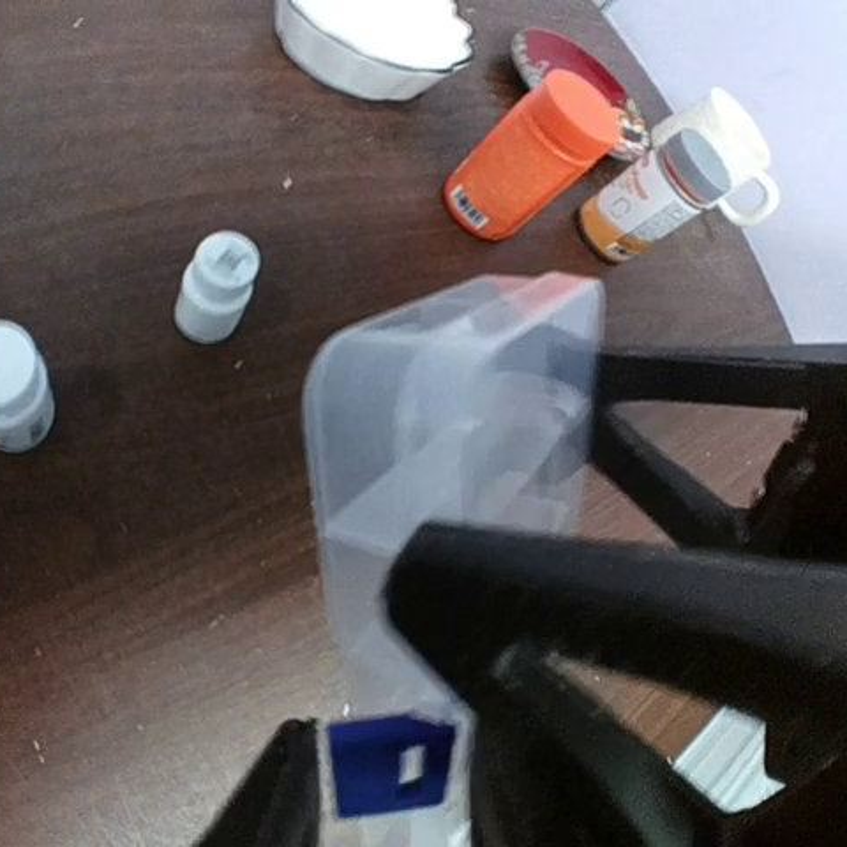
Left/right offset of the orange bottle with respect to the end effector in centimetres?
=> 8.2 cm to the right
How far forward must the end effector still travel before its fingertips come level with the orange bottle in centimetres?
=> around 24.2 cm
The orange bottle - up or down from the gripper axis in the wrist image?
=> up
